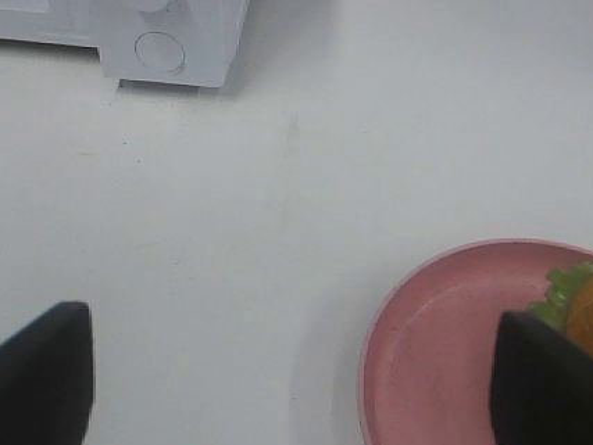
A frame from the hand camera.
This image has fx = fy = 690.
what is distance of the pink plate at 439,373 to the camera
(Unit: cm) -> Around 38.3 centimetres.
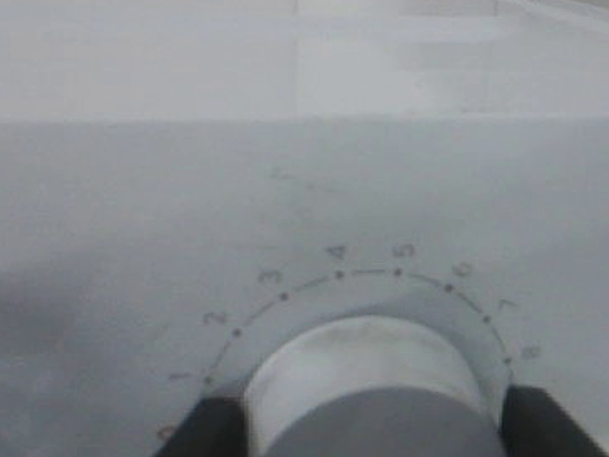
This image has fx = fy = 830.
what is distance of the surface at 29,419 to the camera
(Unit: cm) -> Around 11.8 centimetres.
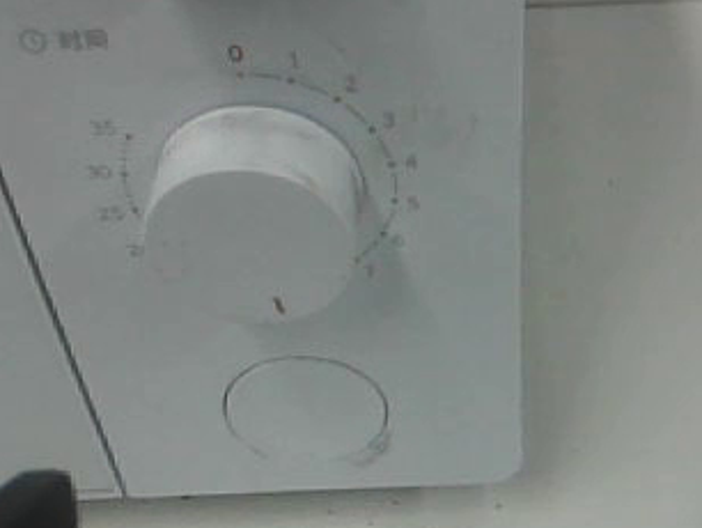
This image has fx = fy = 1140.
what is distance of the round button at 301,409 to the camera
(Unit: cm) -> Around 24.6 centimetres.
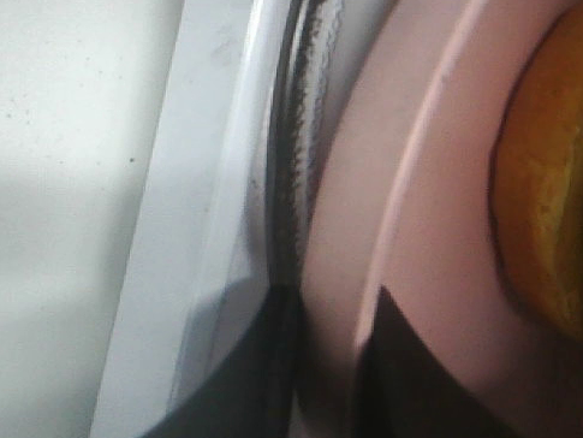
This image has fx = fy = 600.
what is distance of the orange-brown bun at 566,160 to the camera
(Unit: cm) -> Around 14.0 centimetres.
